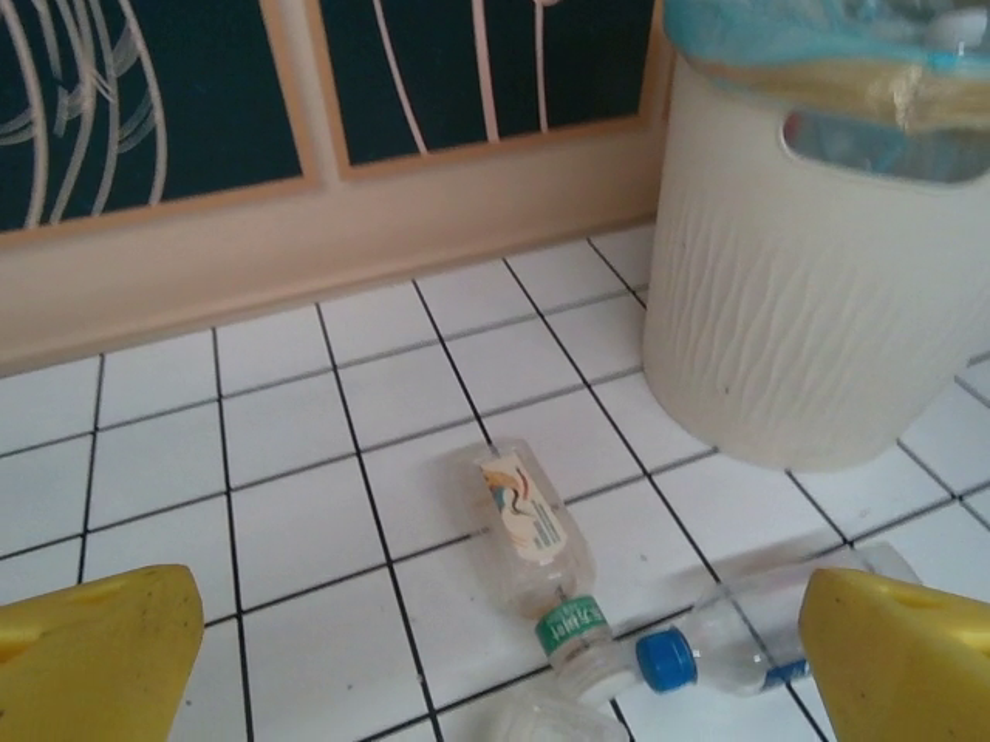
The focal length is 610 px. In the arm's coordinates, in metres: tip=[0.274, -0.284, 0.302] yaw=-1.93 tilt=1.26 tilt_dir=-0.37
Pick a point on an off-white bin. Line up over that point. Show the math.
Off-white bin: pixel (805, 294)
Where the gripper would land: below the picture
Error right in the picture ≈ 0.178 m
Error up in the picture ≈ 0.235 m
Picture right, in the arm's axes = (cos(yaw), sin(yaw)) = (cos(-1.93), sin(-1.93)) = (-0.352, -0.936)
Picture up, in the arm's axes = (-sin(yaw), cos(yaw)) = (0.936, -0.352)
Move = error right · picture right + error up · picture up = 0.178 · (-0.352, -0.936) + 0.235 · (0.936, -0.352) = (0.157, -0.249) m
Goal = tip + move = (0.274, -0.284) + (0.157, -0.249) = (0.431, -0.533) m
Distance to move = √(0.157² + (-0.249)²) = 0.294 m
Lined up to begin with (within 0.02 m)? 0.294 ≥ 0.02, so no
